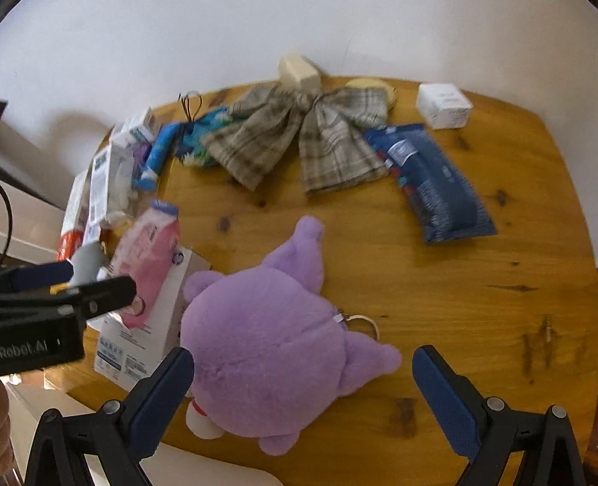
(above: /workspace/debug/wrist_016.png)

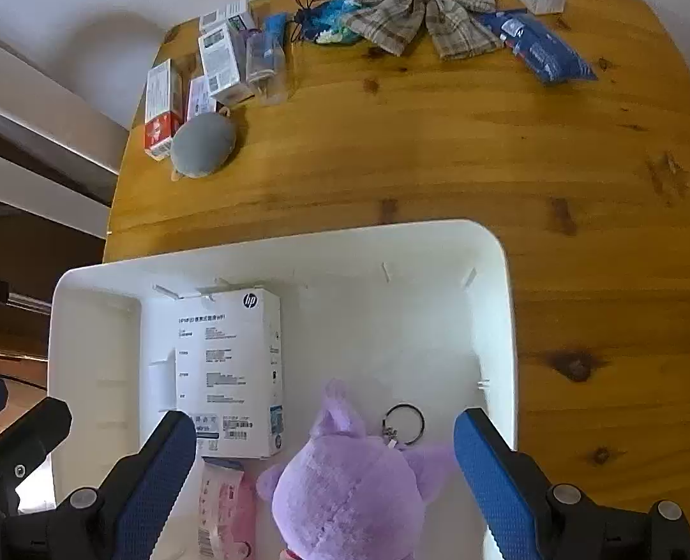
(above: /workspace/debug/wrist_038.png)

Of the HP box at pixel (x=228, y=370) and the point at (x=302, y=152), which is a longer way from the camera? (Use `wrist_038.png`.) point at (x=302, y=152)
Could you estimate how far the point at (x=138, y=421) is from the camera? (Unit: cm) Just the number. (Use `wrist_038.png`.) 28.9
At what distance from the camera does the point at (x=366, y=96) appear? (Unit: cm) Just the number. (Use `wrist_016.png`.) 23.3
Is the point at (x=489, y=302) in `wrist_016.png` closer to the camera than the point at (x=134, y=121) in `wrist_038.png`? yes
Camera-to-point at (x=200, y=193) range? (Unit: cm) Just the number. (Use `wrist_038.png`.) 33.1
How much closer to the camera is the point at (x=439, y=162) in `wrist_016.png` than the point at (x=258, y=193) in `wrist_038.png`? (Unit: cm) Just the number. 13.4
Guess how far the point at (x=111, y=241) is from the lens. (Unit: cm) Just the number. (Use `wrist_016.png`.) 24.4
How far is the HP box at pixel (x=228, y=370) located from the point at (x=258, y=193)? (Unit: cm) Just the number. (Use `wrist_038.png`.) 14.8
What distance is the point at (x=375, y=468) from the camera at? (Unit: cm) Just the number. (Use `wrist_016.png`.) 13.7
